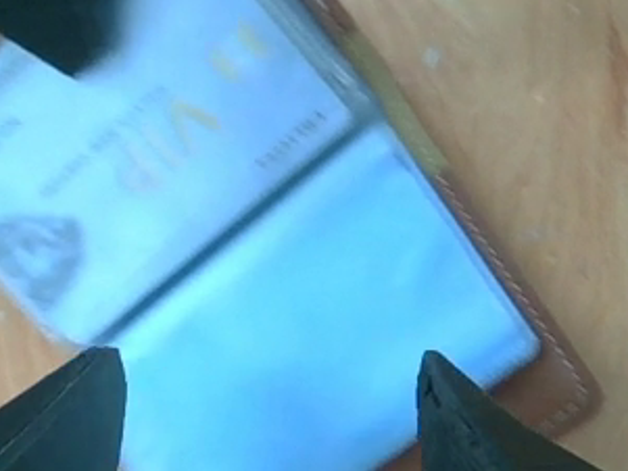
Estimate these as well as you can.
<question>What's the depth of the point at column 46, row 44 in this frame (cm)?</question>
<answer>Somewhere near 17.9 centimetres.</answer>
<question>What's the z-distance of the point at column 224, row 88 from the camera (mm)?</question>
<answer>Maybe 194 millimetres.</answer>
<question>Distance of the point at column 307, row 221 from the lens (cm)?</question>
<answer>Close to 19.2 centimetres.</answer>
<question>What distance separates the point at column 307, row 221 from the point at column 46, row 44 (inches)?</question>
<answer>Somewhere around 2.5 inches.</answer>
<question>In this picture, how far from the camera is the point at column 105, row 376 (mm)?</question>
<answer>132 millimetres from the camera.</answer>
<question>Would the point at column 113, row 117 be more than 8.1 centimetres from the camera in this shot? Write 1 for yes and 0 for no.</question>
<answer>1</answer>
